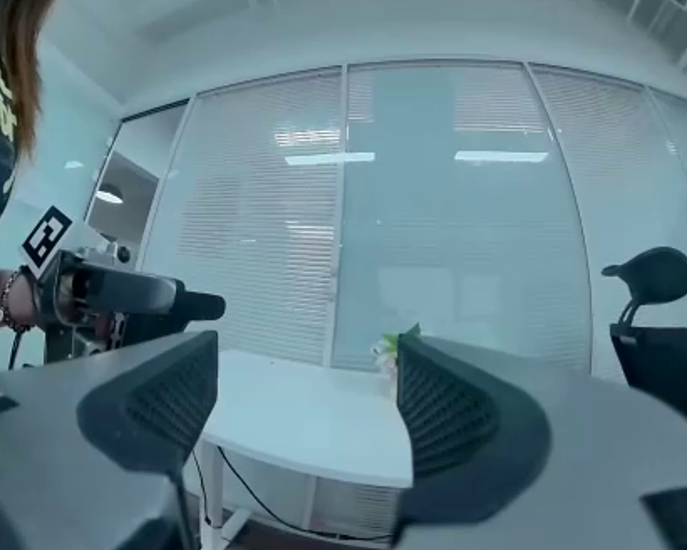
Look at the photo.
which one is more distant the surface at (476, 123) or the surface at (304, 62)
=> The surface at (304, 62)
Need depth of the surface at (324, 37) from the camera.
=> 119.6 cm
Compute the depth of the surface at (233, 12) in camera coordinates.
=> 141.9 cm
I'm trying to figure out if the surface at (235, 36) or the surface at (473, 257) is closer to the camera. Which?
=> The surface at (473, 257)
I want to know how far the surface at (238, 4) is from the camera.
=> 134.0 cm
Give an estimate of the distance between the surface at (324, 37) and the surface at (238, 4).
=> 122.3 cm
